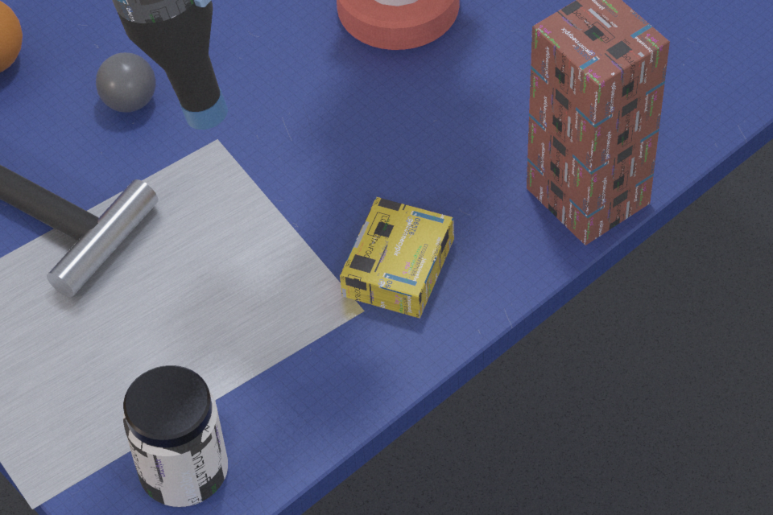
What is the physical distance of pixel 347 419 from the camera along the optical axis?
56.43 inches

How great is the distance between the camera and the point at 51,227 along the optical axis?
1541mm

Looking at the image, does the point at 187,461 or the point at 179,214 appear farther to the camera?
the point at 179,214

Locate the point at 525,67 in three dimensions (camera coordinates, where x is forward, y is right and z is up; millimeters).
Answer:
(1633, 119, 163)

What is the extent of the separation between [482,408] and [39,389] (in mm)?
823

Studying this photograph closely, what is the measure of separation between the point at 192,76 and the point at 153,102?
36.3 cm

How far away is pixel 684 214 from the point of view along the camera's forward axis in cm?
234.0

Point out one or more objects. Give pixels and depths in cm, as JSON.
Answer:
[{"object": "jar", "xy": [175, 435], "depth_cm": 131.6}, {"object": "ball", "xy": [126, 82], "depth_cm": 158.2}]

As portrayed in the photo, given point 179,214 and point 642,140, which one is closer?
point 642,140

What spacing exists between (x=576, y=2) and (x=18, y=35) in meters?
0.504

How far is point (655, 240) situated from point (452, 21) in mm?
737

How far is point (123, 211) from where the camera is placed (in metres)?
1.525

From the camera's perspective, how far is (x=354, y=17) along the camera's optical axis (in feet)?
5.358

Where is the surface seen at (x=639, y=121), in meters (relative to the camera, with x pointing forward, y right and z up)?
(1.437, 0.191, 0.103)

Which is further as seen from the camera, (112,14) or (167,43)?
(112,14)

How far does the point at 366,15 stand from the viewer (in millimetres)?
1628

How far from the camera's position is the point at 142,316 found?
1.495 m

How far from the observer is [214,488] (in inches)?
54.68
